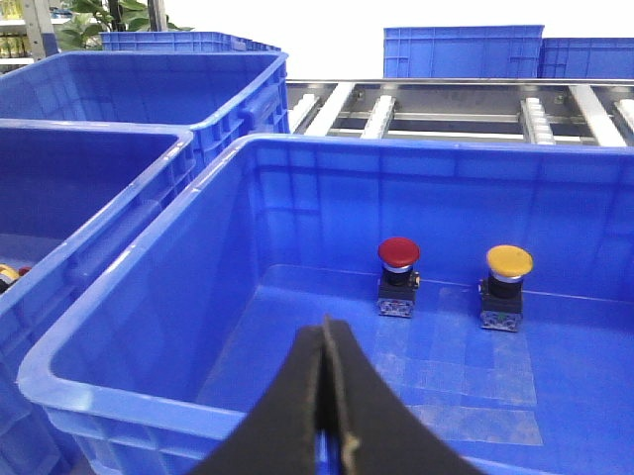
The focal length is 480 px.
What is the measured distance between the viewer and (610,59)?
107.7cm

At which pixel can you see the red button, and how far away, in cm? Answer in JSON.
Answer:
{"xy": [400, 253], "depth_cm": 42.1}

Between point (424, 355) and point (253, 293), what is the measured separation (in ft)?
0.595

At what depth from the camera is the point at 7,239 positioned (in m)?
0.585

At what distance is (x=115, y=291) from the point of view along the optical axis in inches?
11.19

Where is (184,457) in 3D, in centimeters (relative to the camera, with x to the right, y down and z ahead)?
(-6.8, 11.5, 24.4)

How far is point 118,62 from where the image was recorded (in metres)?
0.801

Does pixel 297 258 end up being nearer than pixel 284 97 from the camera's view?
Yes

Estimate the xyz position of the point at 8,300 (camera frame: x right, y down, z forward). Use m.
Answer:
(-0.186, 0.044, 0.291)

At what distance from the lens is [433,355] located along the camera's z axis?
41.0 cm

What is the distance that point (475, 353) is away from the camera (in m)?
0.409

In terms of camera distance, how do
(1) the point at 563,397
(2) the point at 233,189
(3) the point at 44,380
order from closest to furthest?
(3) the point at 44,380
(1) the point at 563,397
(2) the point at 233,189

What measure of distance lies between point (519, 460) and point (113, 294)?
0.934ft

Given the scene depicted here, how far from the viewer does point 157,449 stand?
0.230 meters

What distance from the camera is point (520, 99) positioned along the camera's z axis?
0.866 m

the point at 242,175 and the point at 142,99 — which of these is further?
the point at 142,99

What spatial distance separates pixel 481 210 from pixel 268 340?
0.733 ft

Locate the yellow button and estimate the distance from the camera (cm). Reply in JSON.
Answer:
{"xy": [510, 261], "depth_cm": 40.1}

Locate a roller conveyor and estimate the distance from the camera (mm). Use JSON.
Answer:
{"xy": [445, 105], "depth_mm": 889}

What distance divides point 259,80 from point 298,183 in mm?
197
